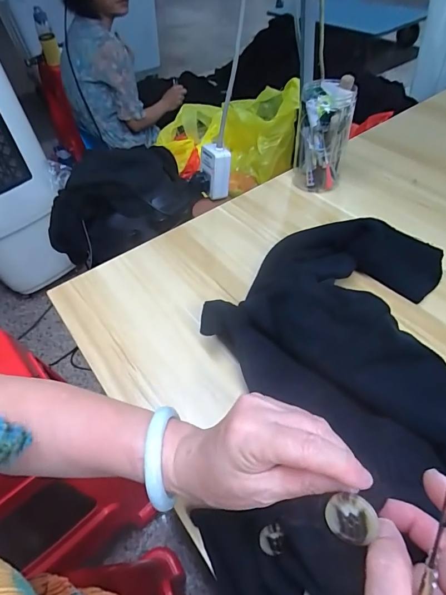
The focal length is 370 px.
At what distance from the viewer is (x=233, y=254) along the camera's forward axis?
556mm

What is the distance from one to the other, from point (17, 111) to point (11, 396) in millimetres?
1143

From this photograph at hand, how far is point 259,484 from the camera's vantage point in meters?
0.211

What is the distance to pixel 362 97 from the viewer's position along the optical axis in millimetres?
2352

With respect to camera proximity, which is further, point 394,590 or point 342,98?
point 342,98

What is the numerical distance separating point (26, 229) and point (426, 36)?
2261mm

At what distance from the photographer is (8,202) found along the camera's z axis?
1141mm

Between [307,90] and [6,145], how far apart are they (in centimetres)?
92.5

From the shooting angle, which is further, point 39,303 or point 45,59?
point 45,59

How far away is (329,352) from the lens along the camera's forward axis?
348 mm

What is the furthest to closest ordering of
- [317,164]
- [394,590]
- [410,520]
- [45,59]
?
[45,59]
[317,164]
[410,520]
[394,590]

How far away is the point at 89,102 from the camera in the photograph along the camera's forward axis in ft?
4.454

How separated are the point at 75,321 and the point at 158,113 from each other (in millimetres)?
1291

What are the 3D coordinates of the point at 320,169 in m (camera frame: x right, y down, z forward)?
(0.163, -0.213, 0.617)

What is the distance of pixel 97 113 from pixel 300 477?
1.516 meters

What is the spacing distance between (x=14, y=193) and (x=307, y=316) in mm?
1110

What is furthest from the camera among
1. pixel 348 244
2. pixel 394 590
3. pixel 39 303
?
pixel 39 303

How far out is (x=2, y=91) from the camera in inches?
42.16

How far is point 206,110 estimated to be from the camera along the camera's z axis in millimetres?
944

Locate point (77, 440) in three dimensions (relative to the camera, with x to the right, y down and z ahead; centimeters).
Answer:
(-10.6, 10.4, 26.9)

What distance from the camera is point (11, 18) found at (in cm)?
202.6

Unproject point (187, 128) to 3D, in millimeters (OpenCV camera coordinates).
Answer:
(-91, -429, 939)

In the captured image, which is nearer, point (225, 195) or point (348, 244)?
point (348, 244)
